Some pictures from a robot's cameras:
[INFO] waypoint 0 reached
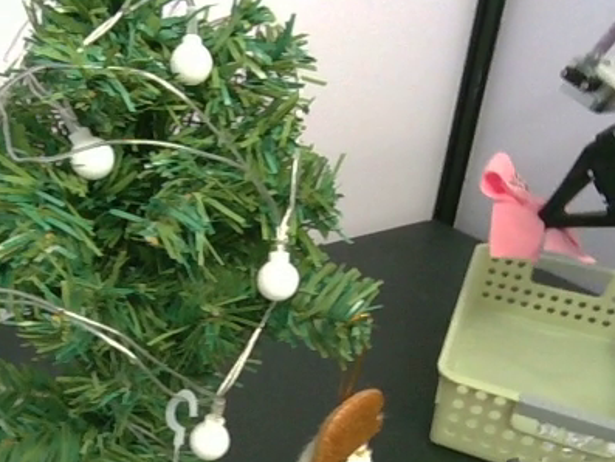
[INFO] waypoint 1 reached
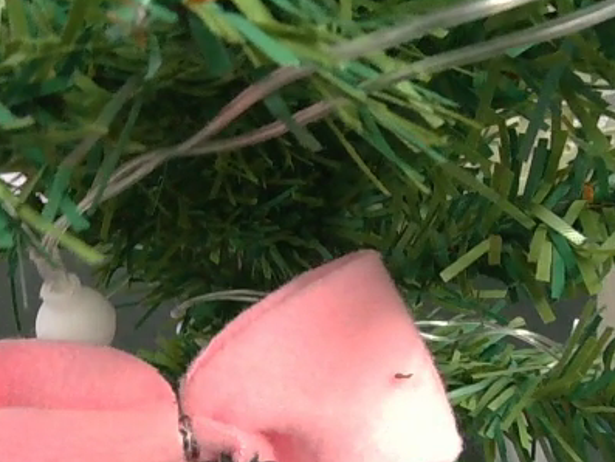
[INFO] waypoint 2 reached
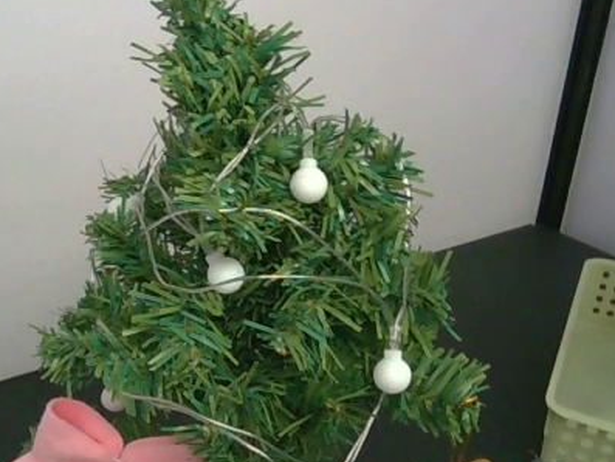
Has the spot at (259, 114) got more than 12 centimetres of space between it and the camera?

Yes.

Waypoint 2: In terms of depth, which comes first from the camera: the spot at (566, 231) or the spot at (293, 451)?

spot at (293, 451)

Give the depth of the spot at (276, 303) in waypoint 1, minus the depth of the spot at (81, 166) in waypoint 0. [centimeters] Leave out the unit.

-11

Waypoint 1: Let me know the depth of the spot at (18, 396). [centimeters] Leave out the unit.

8

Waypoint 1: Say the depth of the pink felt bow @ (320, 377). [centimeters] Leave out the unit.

10

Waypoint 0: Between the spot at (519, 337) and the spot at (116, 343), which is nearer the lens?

spot at (116, 343)

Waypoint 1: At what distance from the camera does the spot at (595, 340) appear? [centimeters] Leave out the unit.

14

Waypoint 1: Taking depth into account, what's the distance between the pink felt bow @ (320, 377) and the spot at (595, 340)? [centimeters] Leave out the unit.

7

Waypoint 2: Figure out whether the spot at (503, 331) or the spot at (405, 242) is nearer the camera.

spot at (405, 242)

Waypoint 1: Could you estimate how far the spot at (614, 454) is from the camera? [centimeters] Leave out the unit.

14

